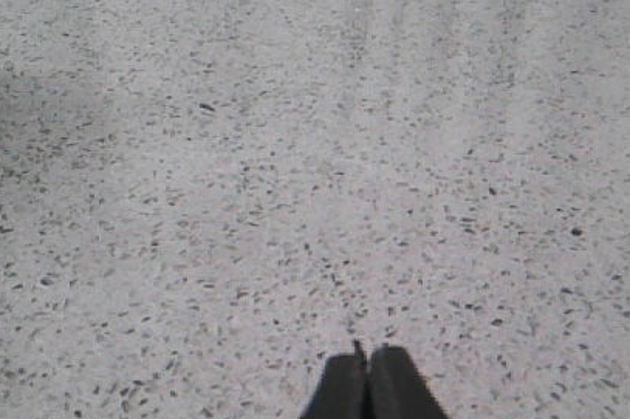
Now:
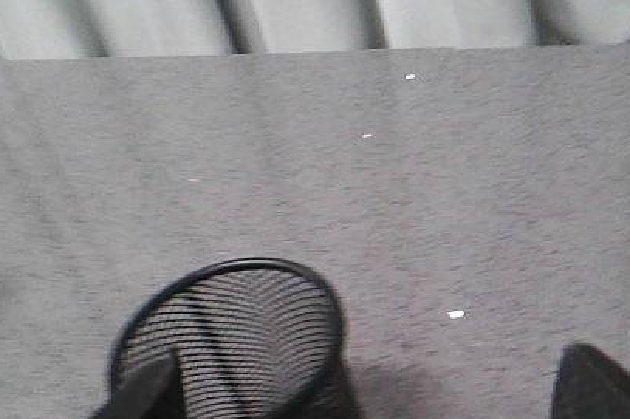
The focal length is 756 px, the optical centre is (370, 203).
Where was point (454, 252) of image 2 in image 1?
out of view
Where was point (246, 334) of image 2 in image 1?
out of view
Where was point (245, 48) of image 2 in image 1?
out of view
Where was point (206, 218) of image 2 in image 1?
out of view
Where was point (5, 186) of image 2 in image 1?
out of view
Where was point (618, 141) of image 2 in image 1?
out of view
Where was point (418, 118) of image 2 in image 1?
out of view
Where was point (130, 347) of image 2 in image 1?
out of view
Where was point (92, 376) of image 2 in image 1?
out of view
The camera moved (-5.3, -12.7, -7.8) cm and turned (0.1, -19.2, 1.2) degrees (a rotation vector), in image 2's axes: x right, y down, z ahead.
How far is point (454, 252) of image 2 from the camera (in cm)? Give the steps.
In image 1: out of view, so can't triangulate
Depth by eye ~ 44.1 cm
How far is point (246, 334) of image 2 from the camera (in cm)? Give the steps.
In image 1: out of view, so can't triangulate
Depth by eye ~ 33.5 cm
